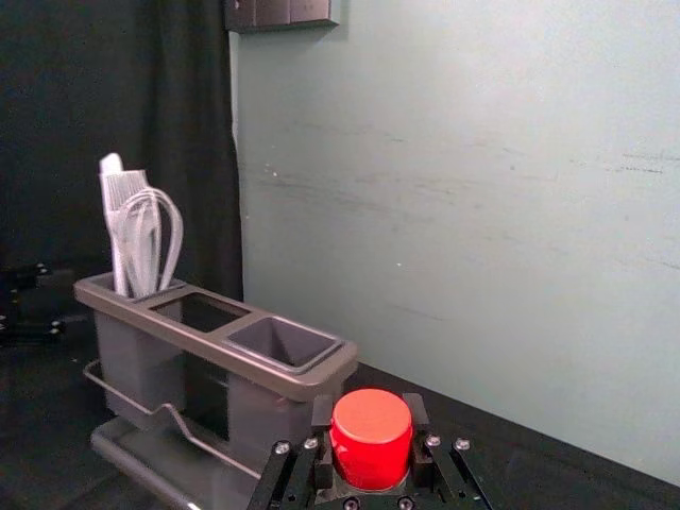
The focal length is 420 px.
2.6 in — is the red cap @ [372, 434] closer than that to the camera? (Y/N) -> N
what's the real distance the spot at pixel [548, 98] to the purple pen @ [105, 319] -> no purple pen in this image
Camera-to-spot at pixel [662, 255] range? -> 23.4 in
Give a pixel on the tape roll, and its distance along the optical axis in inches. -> not in view
